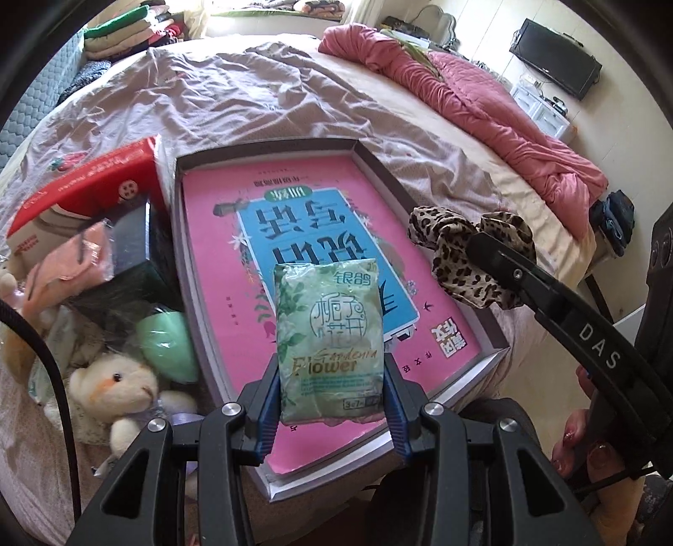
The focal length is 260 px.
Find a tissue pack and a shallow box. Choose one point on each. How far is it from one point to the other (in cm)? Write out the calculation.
Tissue pack: pixel (330, 340), depth ≈ 10.1 cm
Shallow box: pixel (378, 180), depth ≈ 28.3 cm
Gap in the image plane ≈ 16.2 cm
Depth gap = 28.3 - 10.1 = 18.2 cm
Distance = sqrt(gap in the image plane^2 + depth gap^2) = sqrt(16.2^2 + 18.2^2) = 24.4 cm
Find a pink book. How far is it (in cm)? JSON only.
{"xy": [210, 201], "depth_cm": 21.7}
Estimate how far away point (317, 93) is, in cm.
42.6
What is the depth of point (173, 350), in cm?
12.8
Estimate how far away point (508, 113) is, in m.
0.52
